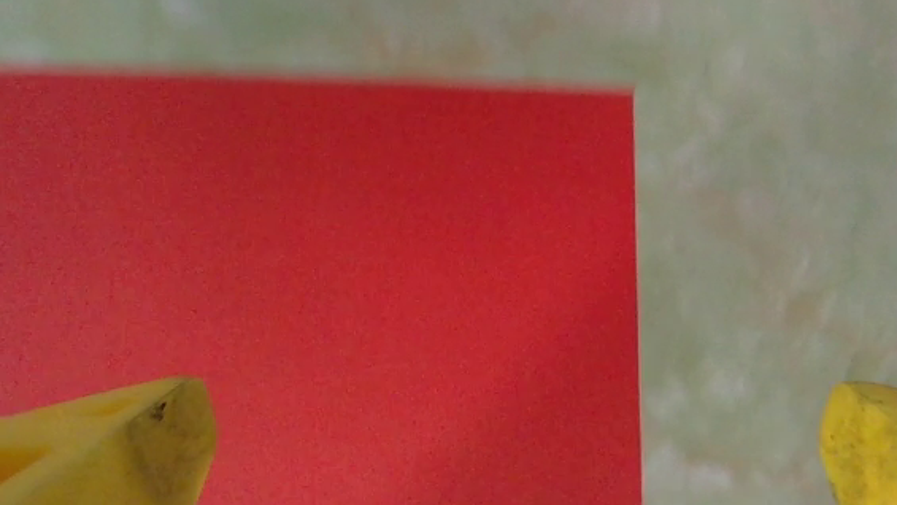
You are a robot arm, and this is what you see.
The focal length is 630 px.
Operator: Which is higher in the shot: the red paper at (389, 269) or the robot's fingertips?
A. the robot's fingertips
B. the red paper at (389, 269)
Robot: B
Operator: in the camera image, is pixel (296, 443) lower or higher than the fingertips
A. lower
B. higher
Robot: A
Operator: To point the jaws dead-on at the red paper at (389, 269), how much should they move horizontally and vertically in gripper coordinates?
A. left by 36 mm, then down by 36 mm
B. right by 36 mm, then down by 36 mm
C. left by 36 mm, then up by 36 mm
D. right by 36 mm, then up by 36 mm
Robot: A
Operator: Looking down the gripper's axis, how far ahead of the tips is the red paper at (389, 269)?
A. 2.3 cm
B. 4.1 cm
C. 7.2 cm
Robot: C
